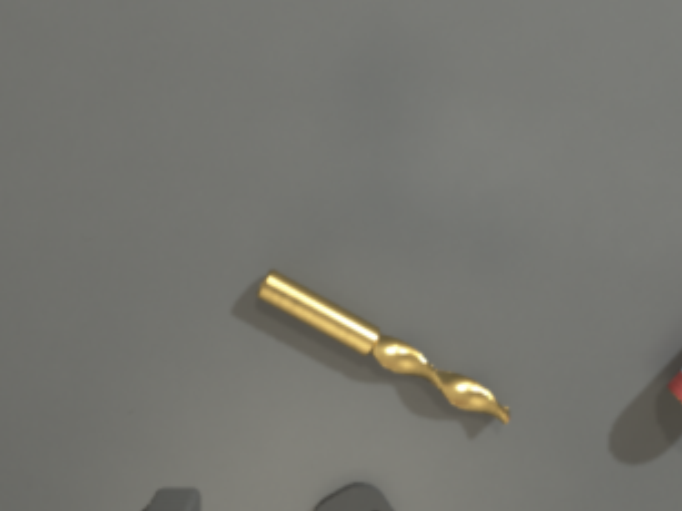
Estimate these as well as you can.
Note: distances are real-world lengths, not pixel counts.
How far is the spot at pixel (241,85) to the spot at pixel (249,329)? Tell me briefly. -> About 7.7 centimeters apart.
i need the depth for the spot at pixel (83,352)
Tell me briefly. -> 25.5 centimeters, roughly.
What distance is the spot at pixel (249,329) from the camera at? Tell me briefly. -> The camera is 25.1 centimeters from the spot at pixel (249,329).
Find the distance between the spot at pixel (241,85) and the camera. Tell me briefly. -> Maybe 23.4 centimeters.
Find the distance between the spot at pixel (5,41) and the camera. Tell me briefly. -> Maybe 23.4 centimeters.
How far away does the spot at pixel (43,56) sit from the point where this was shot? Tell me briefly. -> Somewhere near 23.5 centimeters.
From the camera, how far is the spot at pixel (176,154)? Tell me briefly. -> The spot at pixel (176,154) sits about 23.9 centimeters away.
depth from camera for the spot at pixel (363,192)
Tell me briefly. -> I'd estimate 23.9 centimeters.
